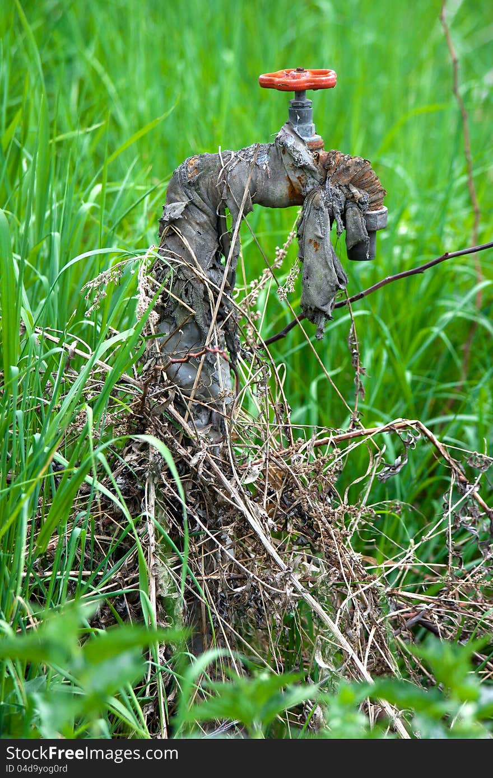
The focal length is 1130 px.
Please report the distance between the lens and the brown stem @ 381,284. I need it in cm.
102.3 cm
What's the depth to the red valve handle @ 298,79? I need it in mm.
934 mm
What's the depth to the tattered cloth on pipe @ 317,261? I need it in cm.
95.6 cm
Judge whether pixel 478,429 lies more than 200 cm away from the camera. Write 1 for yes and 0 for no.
0
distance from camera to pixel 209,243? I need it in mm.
991 mm
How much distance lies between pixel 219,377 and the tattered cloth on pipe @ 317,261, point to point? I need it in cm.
13.2 cm
